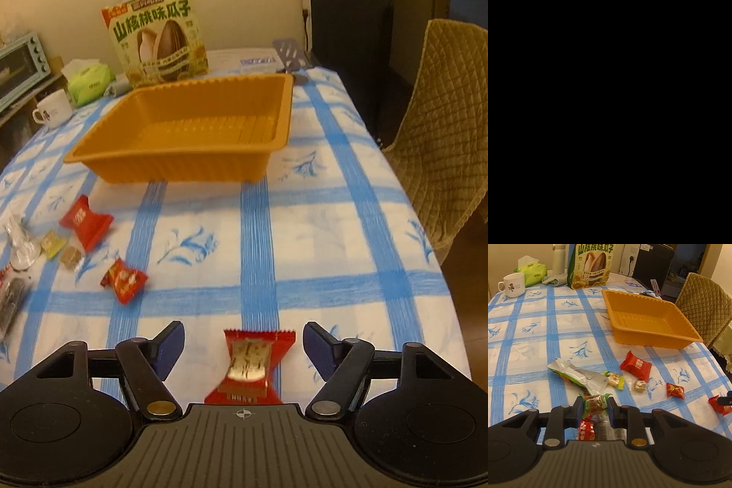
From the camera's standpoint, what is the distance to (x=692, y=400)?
11.89 inches

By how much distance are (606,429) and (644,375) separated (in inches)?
5.53

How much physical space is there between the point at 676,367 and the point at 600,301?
0.343m

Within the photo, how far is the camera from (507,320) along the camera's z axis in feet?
1.123

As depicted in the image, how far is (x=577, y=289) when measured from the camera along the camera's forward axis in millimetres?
539

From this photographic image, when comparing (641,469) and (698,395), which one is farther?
(698,395)

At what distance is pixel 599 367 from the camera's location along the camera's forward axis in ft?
1.004

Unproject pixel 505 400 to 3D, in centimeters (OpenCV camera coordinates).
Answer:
(-18.5, 6.3, 21.1)

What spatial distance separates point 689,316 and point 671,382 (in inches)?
31.58

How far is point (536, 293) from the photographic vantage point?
47.1cm

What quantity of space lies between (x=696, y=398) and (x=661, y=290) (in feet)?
3.542

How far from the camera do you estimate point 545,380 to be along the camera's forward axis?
0.844 feet

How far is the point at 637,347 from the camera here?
0.372 m

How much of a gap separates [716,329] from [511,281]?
1078 mm

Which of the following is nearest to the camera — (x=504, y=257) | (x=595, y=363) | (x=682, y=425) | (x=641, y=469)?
(x=641, y=469)

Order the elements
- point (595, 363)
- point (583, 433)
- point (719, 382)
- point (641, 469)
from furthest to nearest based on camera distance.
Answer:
point (719, 382)
point (595, 363)
point (583, 433)
point (641, 469)

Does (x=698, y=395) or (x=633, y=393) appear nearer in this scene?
(x=633, y=393)

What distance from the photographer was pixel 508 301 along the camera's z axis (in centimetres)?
41.4

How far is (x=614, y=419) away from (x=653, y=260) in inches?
46.11

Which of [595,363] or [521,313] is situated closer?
[595,363]

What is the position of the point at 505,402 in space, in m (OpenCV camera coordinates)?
(-0.183, 0.067, 0.208)

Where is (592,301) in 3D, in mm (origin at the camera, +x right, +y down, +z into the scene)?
(-58, -230, 489)

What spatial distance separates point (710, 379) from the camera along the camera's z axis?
0.364 metres
